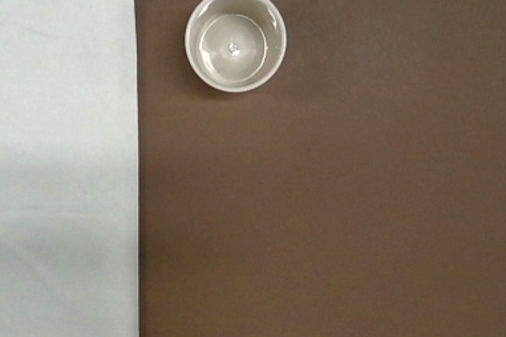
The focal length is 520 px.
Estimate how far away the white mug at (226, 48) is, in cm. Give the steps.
Actual size ~ 10.6 cm
Edge pixels: (200, 76), (272, 2)
Apparent size = sqrt((272 - 200)**2 + (76 - 2)**2) = 103 px
Distance = focal length * actual size / apparent size = 520 * 10.6 / 103 = 53.5 cm
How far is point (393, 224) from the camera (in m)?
0.594
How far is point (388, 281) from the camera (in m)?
0.607
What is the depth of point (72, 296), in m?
0.619
